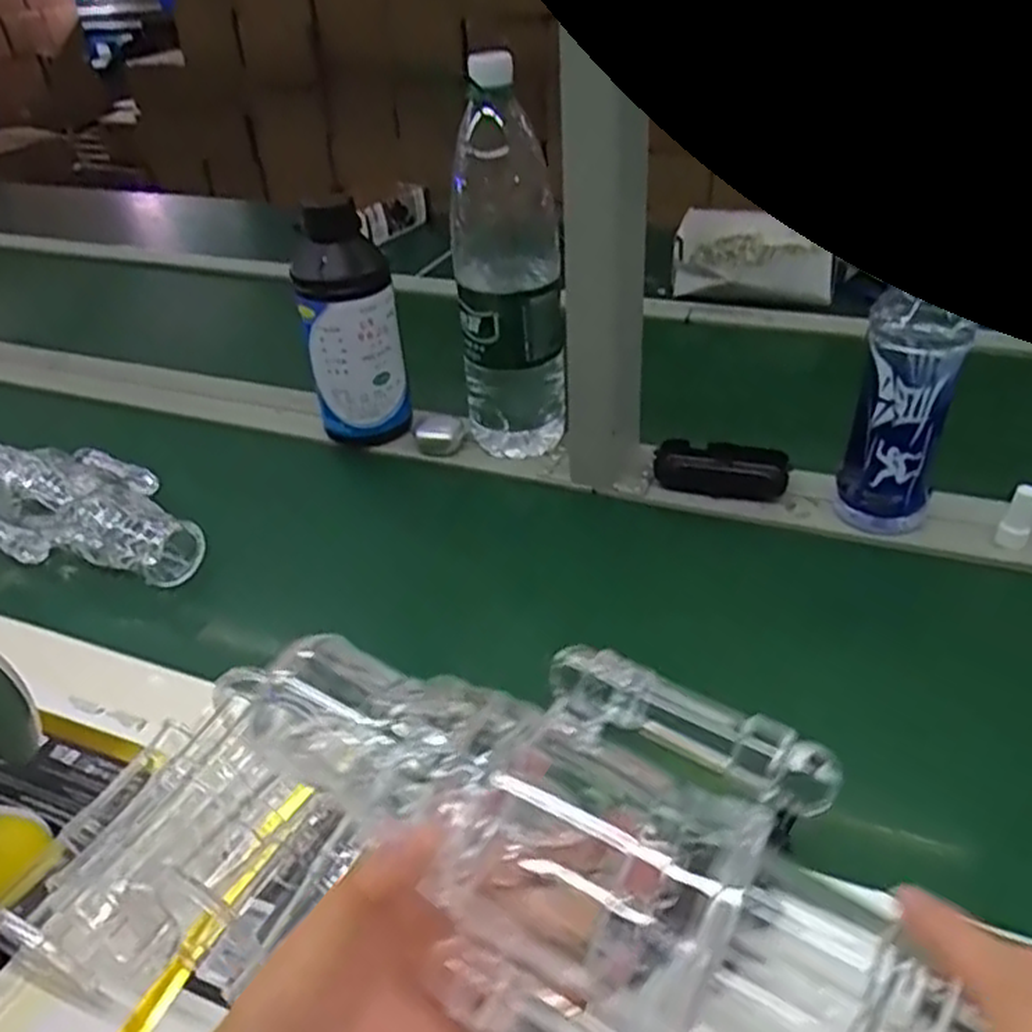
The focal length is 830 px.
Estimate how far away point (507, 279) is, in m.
0.67
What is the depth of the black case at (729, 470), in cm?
72.1
